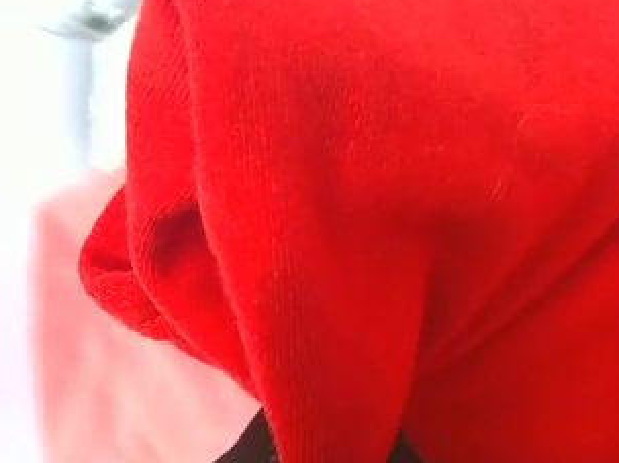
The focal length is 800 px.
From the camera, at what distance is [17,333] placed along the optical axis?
491 millimetres

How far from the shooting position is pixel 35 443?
0.480 m

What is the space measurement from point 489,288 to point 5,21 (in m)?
0.483

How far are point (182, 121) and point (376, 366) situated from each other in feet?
0.131

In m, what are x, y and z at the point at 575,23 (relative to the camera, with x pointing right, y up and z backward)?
(0.048, 0.037, -0.145)

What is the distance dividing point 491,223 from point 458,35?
30 mm

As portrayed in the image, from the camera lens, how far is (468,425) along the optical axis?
0.509 feet

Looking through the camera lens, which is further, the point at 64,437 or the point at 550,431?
the point at 64,437

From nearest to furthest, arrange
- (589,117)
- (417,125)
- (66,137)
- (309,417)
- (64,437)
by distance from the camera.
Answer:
(309,417) → (417,125) → (589,117) → (64,437) → (66,137)

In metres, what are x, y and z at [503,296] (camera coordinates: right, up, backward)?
(0.035, -0.012, -0.144)

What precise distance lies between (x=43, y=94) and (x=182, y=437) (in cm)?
28.8

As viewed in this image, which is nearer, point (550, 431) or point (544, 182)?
point (544, 182)

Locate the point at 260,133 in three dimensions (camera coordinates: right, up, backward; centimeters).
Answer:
(-0.6, 1.2, -9.9)

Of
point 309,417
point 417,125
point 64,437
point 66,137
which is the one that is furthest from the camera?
point 66,137

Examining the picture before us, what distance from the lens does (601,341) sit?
164 millimetres

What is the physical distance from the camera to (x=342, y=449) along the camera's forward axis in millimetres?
95

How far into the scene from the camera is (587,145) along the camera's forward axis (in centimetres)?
14.1

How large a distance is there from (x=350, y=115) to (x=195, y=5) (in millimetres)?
24

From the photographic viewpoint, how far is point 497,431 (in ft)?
0.517

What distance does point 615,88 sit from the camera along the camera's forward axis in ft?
0.479

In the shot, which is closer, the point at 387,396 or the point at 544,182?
the point at 387,396

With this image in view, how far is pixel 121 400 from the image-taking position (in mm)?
392
